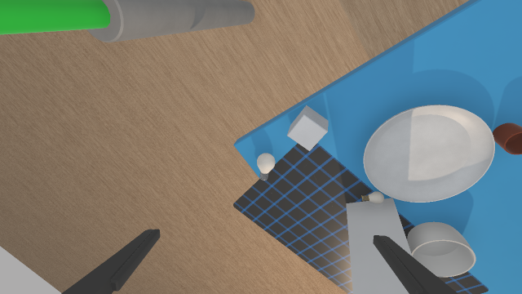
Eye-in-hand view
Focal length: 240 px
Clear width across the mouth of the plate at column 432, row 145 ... 0.171 metres
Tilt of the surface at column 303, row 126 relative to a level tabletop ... 1 degree
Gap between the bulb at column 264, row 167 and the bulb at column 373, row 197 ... 0.171 metres
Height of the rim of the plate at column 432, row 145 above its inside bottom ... 0.018 metres
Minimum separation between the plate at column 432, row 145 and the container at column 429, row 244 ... 0.063 metres
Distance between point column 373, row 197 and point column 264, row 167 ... 0.205 metres
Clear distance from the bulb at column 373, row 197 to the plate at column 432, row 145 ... 0.010 metres
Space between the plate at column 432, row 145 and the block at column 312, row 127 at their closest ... 0.068 metres
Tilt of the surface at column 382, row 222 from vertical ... 0 degrees
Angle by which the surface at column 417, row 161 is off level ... 0 degrees
